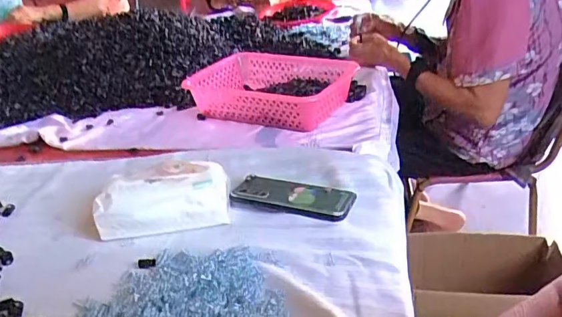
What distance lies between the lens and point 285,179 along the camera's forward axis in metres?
0.672

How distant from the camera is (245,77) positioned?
3.293ft

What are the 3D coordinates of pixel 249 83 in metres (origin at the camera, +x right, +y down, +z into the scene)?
(-0.067, -0.162, 1.017)

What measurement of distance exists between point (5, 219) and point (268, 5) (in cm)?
107.4

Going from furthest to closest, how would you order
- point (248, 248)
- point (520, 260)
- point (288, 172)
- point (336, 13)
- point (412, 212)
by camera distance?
point (336, 13) > point (412, 212) > point (520, 260) > point (288, 172) > point (248, 248)

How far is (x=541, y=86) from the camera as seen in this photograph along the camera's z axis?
966mm

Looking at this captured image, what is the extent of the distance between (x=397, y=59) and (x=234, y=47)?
0.417 meters

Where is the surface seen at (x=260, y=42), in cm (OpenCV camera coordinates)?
(-5.6, -32.0, 129.3)

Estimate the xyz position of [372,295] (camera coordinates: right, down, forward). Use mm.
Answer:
(93, 140, 476)

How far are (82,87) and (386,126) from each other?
2.131 ft

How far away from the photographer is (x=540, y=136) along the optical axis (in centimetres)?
100.6

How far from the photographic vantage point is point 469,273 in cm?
102.8

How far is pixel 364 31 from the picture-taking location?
117.7 centimetres

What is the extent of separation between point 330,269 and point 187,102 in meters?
0.579

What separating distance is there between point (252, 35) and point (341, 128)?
21.78 inches

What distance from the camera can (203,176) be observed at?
1.942 feet

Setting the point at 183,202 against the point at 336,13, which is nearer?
the point at 183,202

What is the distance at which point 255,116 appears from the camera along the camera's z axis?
85.5 cm

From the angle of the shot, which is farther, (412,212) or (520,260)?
(412,212)

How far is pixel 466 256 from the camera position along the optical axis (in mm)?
1024

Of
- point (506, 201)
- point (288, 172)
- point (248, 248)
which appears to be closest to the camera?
point (248, 248)

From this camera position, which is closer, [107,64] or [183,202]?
[183,202]

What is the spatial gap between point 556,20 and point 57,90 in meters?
1.044
